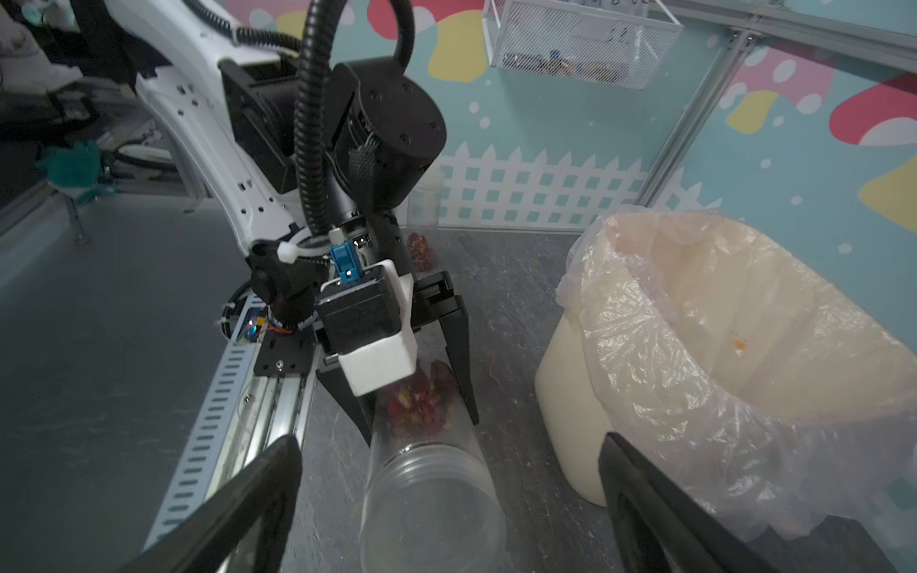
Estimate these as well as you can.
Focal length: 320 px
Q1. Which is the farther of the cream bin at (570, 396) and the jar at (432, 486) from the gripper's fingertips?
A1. cream bin

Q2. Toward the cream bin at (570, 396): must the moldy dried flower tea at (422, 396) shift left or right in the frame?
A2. right

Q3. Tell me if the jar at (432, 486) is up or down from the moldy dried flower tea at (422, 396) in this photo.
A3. down

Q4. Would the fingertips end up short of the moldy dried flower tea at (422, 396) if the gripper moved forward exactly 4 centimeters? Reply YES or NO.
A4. YES

